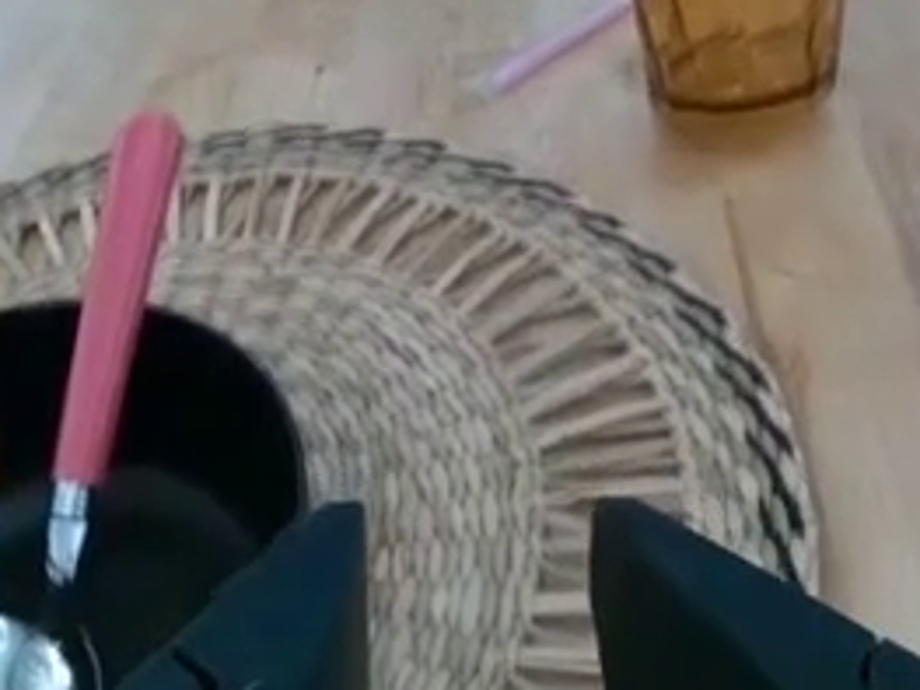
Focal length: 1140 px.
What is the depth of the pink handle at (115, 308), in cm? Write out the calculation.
Real span ~ 9.6 cm
Opposite edges: (81, 486), (154, 115)
Span in pixels = sqrt((154 - 81)**2 + (486 - 115)**2) = 378 px
Distance from the camera = focal length * real span / span in pixels = 1140 * 9.6 / 378 = 29.0 cm
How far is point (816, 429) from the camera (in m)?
0.301
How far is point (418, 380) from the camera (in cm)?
33.6
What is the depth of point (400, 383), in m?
0.337
